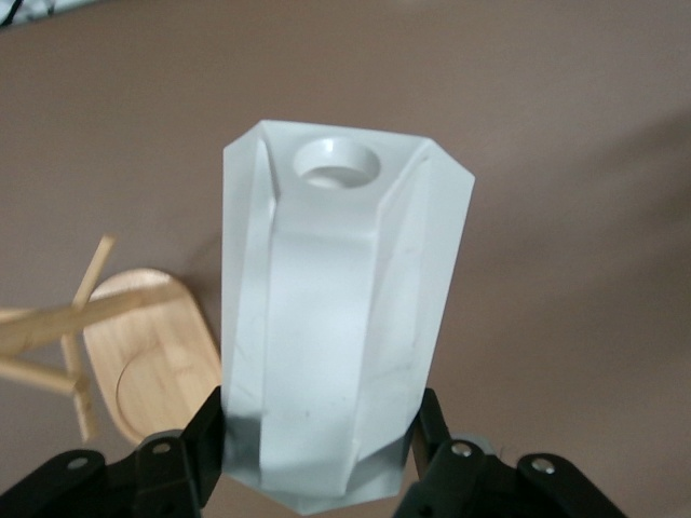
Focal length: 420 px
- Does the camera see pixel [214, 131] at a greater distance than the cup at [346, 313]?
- yes
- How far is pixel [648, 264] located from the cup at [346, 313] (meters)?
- 0.605 meters
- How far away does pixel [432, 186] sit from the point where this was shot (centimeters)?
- 10.9 centimeters
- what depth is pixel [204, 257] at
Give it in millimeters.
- 497 millimeters
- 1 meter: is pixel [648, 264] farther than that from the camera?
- no
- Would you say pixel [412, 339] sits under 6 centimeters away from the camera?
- no
